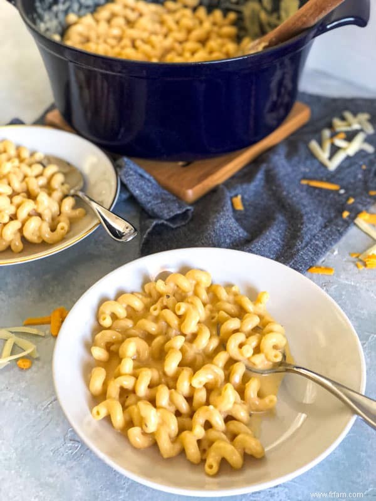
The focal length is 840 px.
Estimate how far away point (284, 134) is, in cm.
87.5
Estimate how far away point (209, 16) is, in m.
0.87
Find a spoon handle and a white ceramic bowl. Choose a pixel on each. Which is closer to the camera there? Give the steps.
Spoon handle: at (109, 220), depth ≈ 70.1 cm
White ceramic bowl: at (296, 393), depth ≈ 61.2 cm
Compare the depths: 61.2 < 70.1
Closer: white ceramic bowl
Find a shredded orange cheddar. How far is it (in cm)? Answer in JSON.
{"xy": [320, 184], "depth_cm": 81.3}
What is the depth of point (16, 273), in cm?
72.9
